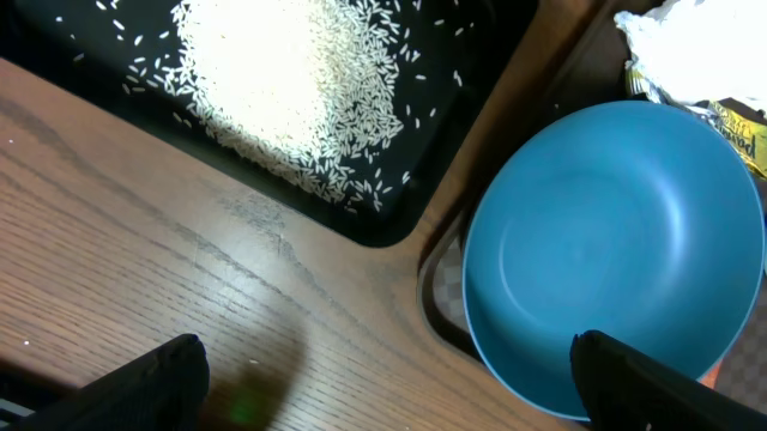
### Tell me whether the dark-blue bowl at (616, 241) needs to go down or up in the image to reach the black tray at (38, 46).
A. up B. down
A. up

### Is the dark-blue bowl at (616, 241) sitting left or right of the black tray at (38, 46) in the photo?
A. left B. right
B. right

